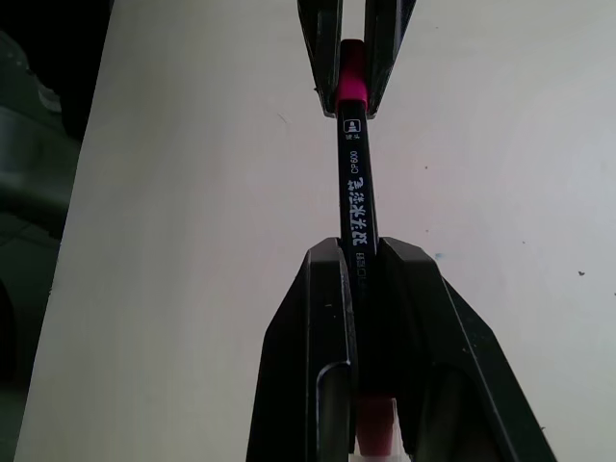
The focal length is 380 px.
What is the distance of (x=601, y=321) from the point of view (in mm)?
191

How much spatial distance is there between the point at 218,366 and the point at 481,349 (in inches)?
5.04

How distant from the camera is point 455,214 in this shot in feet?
0.680

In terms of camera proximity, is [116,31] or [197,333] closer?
[197,333]

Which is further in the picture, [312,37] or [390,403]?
[312,37]

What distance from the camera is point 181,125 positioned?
0.213 metres

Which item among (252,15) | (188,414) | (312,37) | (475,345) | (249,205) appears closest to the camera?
(475,345)

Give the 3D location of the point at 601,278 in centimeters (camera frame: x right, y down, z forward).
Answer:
(16.0, 2.6, 20.1)

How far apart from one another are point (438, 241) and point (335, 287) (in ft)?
0.478

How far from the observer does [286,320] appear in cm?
6.7

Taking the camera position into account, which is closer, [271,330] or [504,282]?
[271,330]

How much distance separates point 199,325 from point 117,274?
46mm

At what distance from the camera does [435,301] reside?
0.066m

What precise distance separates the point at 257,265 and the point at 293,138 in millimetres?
78

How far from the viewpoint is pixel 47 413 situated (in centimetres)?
15.1

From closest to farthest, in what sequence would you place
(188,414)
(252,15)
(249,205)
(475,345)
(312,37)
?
(475,345) → (312,37) → (188,414) → (249,205) → (252,15)

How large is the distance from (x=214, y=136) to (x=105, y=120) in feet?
0.199

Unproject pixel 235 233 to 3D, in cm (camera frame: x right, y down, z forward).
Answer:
(-3.4, 0.1, 19.0)

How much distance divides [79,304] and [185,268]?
49 millimetres

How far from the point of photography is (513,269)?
0.198 meters

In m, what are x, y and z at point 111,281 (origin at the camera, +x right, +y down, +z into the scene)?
(-0.089, 0.024, 0.174)

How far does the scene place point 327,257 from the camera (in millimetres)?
82

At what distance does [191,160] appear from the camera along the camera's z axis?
204 millimetres
